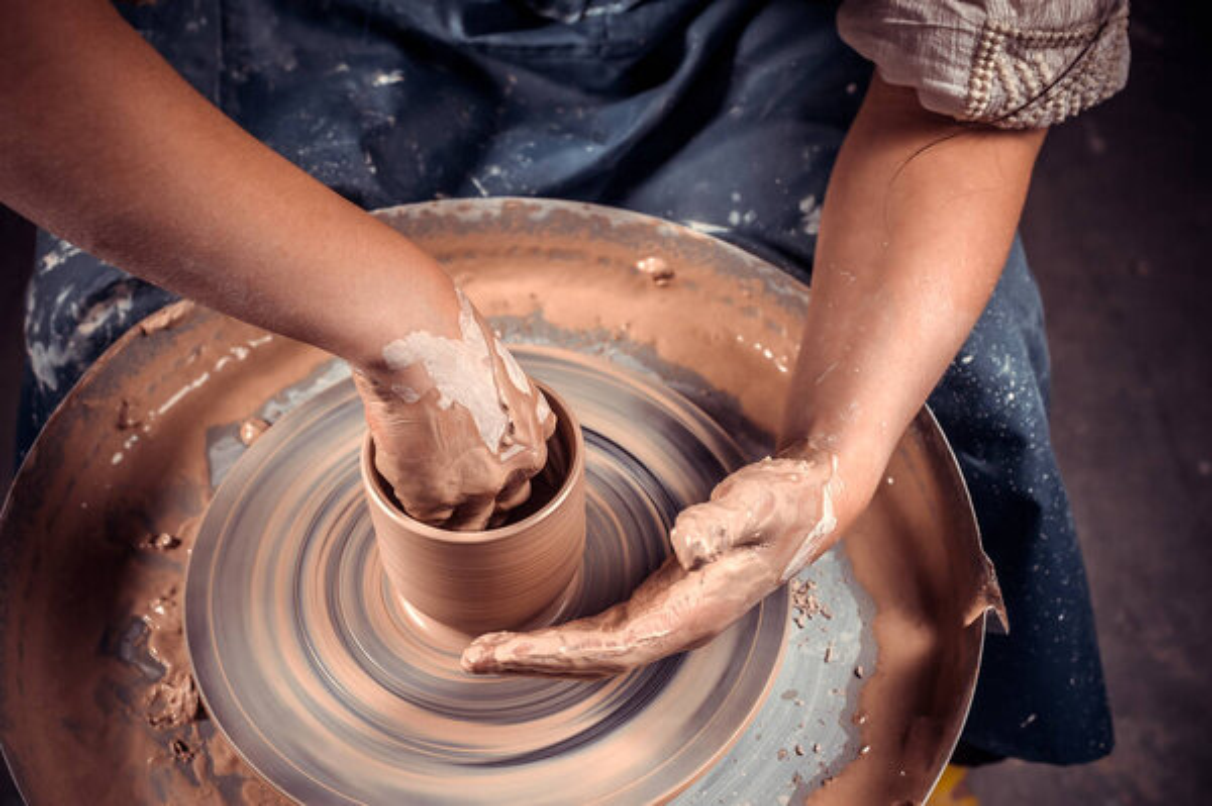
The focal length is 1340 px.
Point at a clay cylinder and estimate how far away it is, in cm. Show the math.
Position in the image: (489, 554)
Edge pixels: (392, 584), (584, 506)
Size in the image = sqrt((584 - 392)^2 + (584 - 506)^2) = 207 px
Physical size ≈ 9.3 cm
Depth = focal length * physical size / size in the image = 1340 * 9.3 / 207 = 60.2 cm
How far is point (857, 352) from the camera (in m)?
0.689
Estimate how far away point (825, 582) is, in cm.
68.1
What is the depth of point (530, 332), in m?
0.779
